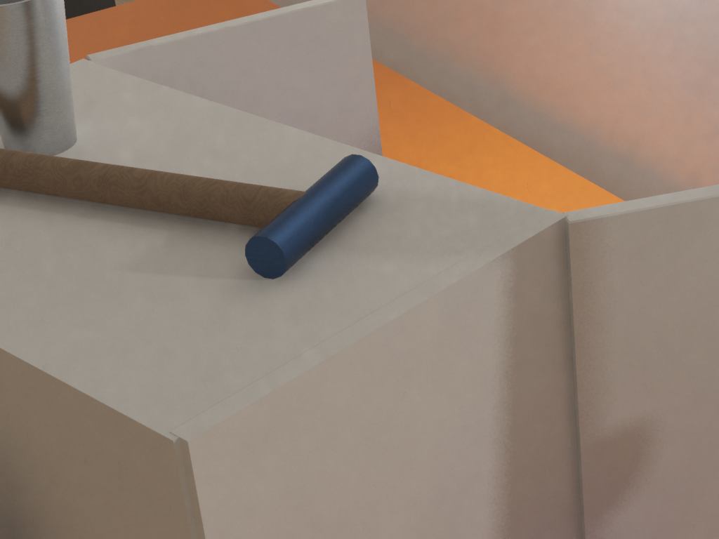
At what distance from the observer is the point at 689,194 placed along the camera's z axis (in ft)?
3.289

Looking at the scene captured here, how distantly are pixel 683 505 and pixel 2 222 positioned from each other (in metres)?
0.461

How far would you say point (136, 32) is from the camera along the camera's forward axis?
2.196 metres

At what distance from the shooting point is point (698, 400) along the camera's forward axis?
3.479ft

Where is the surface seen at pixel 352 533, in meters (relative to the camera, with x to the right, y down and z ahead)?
(-0.004, 0.142, 0.935)

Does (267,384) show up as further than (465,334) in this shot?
No

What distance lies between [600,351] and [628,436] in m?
0.067

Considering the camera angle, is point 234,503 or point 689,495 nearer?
point 234,503

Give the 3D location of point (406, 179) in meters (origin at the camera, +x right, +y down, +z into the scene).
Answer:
(0.029, -0.055, 1.060)

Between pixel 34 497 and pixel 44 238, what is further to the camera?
pixel 44 238

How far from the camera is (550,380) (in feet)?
3.371

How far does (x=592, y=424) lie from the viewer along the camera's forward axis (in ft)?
3.457

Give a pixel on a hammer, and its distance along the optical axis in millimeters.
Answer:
(207, 199), 1020 millimeters

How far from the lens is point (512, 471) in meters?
1.025

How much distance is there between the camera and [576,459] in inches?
42.14

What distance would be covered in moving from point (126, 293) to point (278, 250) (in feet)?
0.297

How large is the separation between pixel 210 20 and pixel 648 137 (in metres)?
0.743

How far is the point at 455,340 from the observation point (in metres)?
0.952
